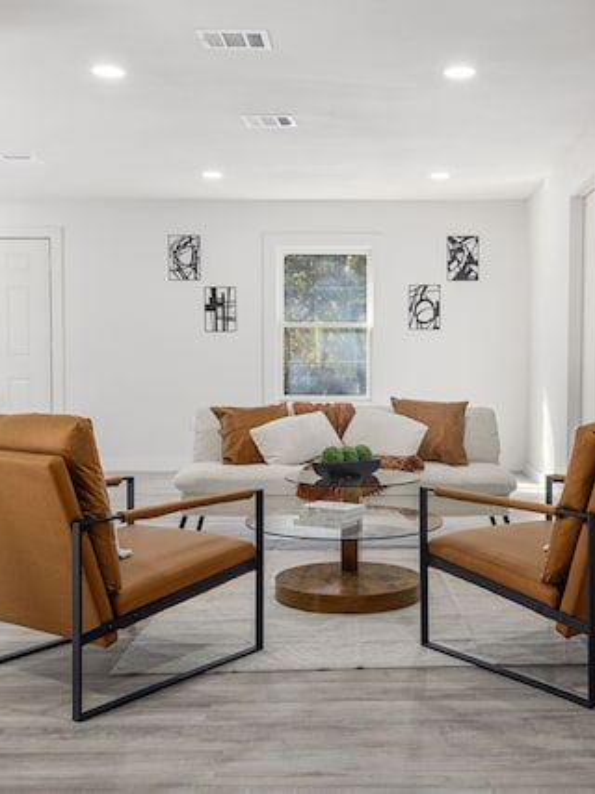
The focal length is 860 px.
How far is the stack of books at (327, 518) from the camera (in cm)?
349.6
